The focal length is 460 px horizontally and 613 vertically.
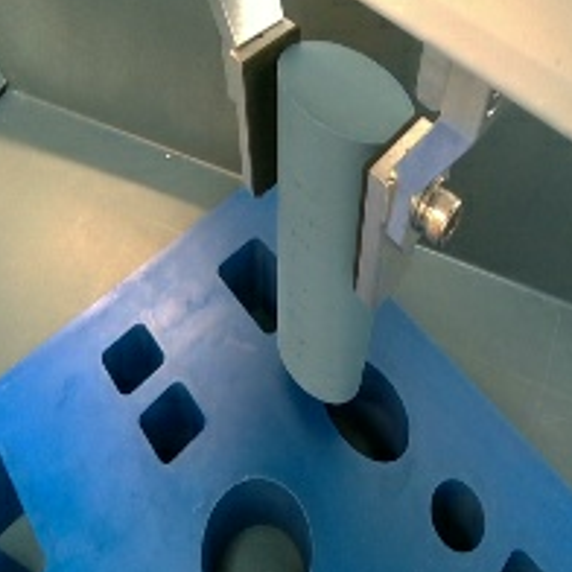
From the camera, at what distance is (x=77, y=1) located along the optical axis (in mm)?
332

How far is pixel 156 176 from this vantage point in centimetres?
34.4

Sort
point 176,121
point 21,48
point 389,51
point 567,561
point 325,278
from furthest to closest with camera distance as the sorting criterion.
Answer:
point 21,48 > point 176,121 > point 389,51 > point 567,561 > point 325,278

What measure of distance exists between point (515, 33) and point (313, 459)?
153 millimetres

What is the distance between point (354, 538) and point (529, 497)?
0.077 meters

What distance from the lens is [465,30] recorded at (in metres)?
0.073

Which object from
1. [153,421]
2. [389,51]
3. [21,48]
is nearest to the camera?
[153,421]

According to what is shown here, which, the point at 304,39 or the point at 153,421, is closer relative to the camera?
the point at 153,421

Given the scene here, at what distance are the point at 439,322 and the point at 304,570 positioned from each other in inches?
5.69

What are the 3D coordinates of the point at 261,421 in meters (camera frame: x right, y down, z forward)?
(-0.011, 0.045, 0.200)

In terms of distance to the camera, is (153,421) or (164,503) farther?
(153,421)

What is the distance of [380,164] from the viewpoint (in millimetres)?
113

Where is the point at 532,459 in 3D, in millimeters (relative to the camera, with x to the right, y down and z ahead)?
(109, 57, 194)

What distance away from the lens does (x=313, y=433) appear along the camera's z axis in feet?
0.651

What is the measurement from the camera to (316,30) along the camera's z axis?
0.921 feet

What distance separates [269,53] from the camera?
13.2 cm

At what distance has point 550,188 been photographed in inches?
10.61

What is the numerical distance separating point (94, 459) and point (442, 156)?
0.165m

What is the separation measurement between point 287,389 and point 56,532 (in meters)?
0.102

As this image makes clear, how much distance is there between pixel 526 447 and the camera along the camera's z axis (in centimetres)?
19.6

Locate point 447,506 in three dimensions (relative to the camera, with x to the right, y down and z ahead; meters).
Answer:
(0.074, 0.076, 0.203)

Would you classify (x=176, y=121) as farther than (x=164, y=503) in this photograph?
Yes

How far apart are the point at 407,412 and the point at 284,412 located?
0.056 metres
